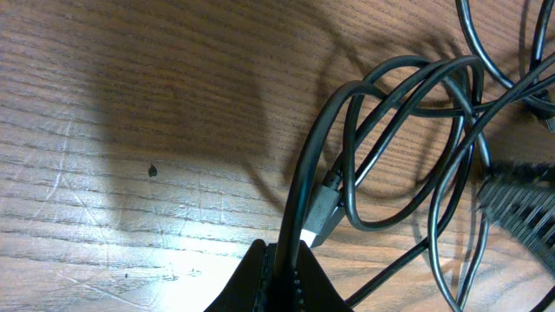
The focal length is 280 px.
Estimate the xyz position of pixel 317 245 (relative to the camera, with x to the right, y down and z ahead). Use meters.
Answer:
(0.020, 0.046, 0.145)

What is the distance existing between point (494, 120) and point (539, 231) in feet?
0.220

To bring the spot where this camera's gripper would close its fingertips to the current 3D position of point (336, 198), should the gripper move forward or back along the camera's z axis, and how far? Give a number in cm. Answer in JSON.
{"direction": "forward", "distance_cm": 3.5}

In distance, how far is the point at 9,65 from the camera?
9.0cm

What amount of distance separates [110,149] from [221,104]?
0.045 metres

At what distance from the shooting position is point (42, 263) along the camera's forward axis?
10.8 cm

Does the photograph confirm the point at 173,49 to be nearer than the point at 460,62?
Yes

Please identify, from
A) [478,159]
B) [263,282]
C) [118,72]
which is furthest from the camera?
[478,159]

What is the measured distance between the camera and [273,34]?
0.114 metres

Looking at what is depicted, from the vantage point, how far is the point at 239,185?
0.126m

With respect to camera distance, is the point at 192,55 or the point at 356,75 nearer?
the point at 192,55

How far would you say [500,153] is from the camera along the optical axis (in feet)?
0.589

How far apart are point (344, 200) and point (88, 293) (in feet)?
0.383

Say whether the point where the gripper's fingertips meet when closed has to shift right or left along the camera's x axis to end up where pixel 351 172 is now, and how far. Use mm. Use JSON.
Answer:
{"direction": "right", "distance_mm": 33}

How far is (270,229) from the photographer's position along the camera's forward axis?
13.7 cm

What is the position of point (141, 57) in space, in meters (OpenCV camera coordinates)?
(-0.050, -0.036, 0.101)

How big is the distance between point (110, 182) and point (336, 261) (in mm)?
118

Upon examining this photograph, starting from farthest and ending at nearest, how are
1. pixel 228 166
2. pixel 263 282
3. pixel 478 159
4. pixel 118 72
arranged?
pixel 478 159 → pixel 228 166 → pixel 118 72 → pixel 263 282

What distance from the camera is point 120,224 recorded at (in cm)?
11.3

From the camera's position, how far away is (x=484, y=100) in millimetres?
163

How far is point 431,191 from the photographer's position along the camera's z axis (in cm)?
16.0

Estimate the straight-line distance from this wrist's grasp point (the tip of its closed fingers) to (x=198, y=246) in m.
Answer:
0.048

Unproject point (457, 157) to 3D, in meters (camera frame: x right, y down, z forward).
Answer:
(0.094, 0.001, 0.147)

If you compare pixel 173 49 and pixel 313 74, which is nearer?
pixel 173 49

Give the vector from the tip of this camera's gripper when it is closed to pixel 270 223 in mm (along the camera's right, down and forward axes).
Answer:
(-3, -1, 41)

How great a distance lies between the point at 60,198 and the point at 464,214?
0.718 feet

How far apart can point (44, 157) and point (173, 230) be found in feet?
0.177
